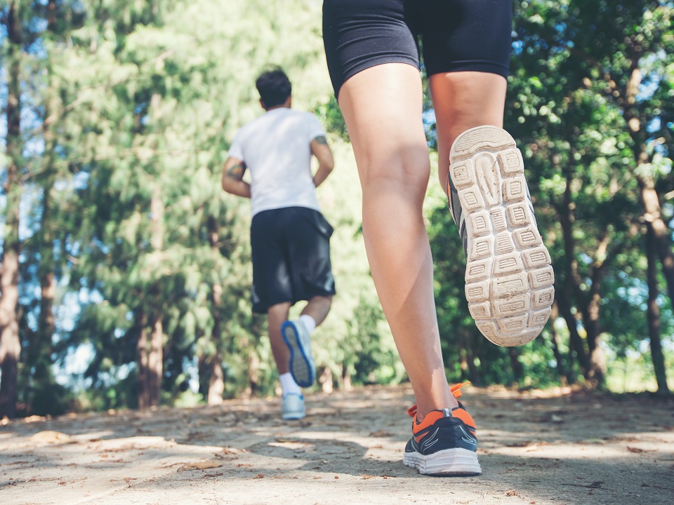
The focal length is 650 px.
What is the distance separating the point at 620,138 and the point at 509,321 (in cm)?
720

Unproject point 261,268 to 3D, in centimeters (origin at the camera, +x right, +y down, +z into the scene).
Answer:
(-40, 8, 346)

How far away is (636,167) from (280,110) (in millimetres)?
4964

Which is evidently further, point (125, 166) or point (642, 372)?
point (642, 372)

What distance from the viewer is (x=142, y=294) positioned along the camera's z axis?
34.2 ft

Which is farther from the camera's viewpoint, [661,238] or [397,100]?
[661,238]

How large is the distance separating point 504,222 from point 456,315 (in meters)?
12.3

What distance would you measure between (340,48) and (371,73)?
0.13 m

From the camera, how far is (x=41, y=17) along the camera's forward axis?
8.52 meters

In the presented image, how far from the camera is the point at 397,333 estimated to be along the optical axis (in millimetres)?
1621

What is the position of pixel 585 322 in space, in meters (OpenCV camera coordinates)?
(4.20, 1.19, 11.05)

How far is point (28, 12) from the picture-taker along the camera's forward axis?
7.88 metres

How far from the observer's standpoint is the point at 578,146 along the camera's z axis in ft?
26.5

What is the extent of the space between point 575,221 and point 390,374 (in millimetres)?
14814

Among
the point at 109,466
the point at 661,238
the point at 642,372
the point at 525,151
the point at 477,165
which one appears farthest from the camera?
the point at 642,372

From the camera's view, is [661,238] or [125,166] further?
[125,166]

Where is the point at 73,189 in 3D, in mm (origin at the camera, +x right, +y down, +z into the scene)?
(-3582, -854, 8809)

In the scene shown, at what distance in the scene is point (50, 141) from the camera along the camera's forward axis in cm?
814

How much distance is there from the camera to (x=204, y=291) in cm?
1089

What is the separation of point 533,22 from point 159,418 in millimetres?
4995

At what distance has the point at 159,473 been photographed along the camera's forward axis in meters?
1.64

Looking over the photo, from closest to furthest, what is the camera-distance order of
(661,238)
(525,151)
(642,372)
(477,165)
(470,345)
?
(477,165) < (661,238) < (525,151) < (470,345) < (642,372)

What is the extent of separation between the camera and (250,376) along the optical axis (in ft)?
45.1
